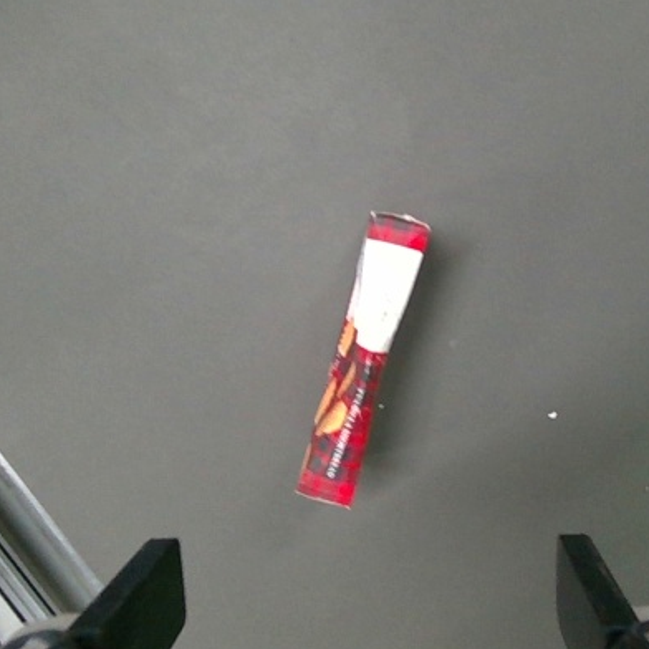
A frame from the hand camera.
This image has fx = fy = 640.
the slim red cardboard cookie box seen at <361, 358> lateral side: left
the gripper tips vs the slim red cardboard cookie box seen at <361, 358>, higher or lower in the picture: lower
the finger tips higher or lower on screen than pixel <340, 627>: higher
